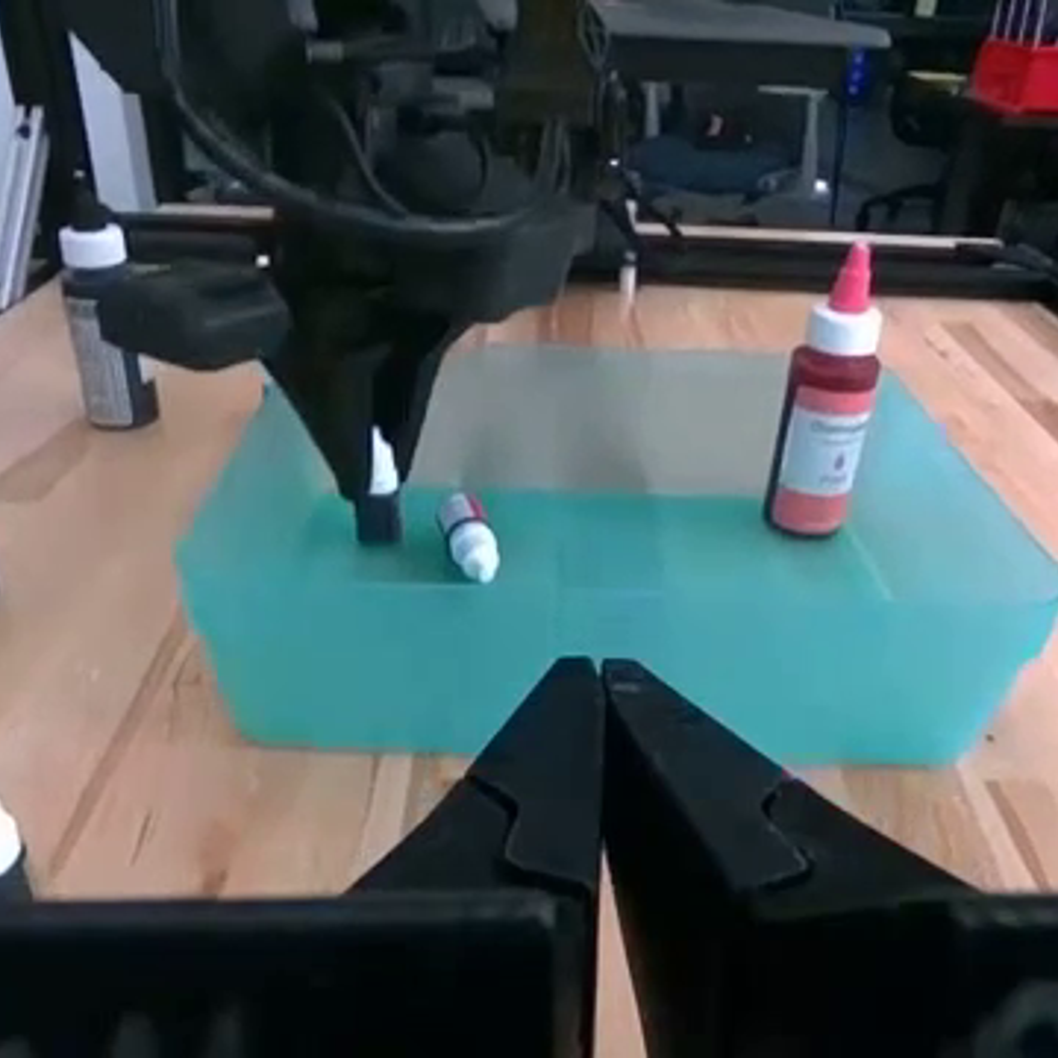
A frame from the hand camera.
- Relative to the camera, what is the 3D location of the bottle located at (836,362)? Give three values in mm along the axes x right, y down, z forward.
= [126, -65, 368]
